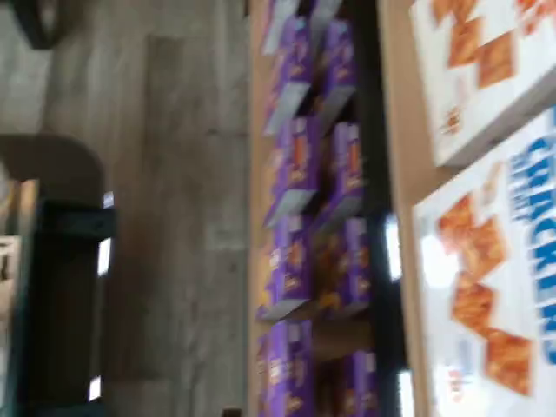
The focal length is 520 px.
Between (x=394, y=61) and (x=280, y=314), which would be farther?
(x=280, y=314)

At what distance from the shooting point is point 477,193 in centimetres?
29.4

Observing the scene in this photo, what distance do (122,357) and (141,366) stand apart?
0.121 feet

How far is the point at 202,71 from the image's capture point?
1219mm

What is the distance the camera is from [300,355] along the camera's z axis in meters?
0.771

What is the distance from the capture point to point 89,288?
68.3 centimetres

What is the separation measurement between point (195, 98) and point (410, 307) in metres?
0.950

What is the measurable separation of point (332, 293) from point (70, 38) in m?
0.809

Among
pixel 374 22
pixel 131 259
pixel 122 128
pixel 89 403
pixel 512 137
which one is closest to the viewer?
pixel 512 137

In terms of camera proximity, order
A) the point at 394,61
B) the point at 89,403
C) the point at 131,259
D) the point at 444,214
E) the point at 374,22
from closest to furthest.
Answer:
the point at 444,214 < the point at 394,61 < the point at 374,22 < the point at 89,403 < the point at 131,259

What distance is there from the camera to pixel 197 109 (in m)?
1.183

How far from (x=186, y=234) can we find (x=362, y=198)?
0.700m

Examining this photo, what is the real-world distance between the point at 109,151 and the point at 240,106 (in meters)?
0.309

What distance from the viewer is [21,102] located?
1093mm

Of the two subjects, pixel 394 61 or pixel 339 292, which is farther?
pixel 339 292

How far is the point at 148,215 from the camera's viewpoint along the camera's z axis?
107.6 centimetres

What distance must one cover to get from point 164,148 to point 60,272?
20.00 inches

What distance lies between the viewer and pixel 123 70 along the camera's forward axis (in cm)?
117.5

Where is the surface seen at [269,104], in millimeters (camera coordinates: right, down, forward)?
(-32, -229, 1061)

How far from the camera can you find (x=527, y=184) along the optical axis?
0.831 feet

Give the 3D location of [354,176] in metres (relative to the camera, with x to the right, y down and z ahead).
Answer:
(0.119, -0.070, 0.892)

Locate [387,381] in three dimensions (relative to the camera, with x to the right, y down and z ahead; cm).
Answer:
(7.2, 11.5, 37.0)

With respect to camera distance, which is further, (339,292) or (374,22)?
(339,292)
